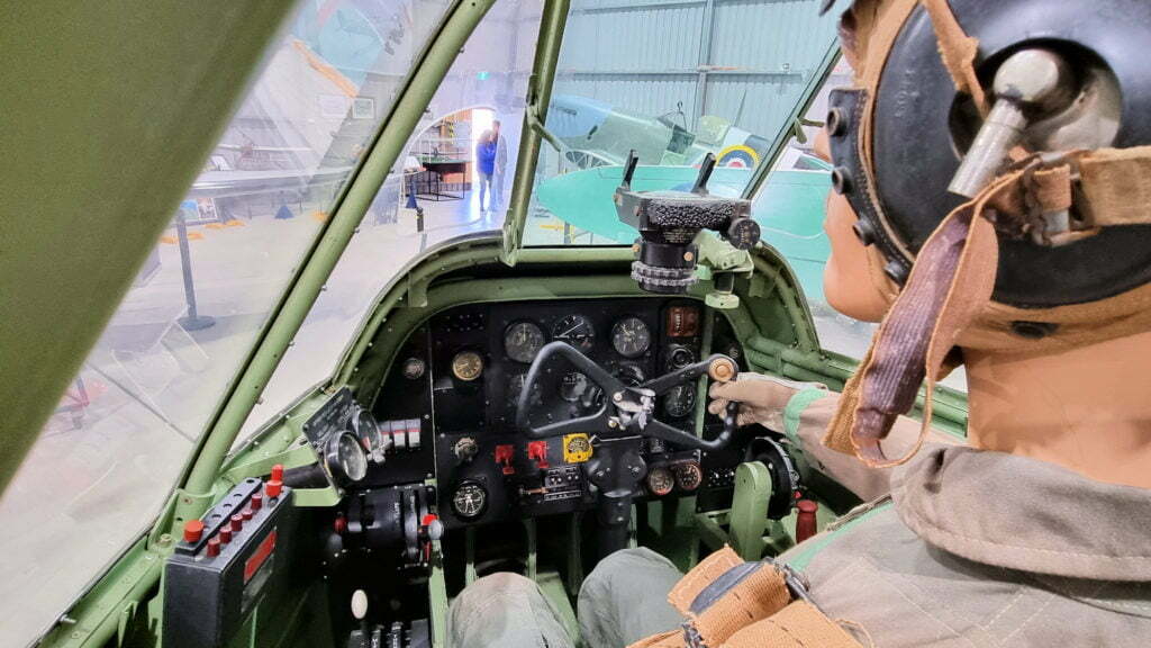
Input: Is the instrument panel @ (490, 384) less than 2000 millimeters from the camera? Answer in JSON.
Output: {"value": true}
Input: The control yoke or the webbing strap @ (920, 331), farther from camera? Answer in JSON.
Output: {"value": "control yoke"}
Input: Of point (326, 171) and point (51, 102), which one is farther from the camera? Answer in JSON.
Output: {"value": "point (326, 171)"}
Input: Measure the straight-line distance from the control yoke @ (626, 402) to the instrument panel @ (490, 384). I need it in mm. Answer in JSON.
Output: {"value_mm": 299}
Input: From the camera's viewpoint, is point (198, 381) closer in than point (56, 154)? Answer in JSON.
Output: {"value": false}
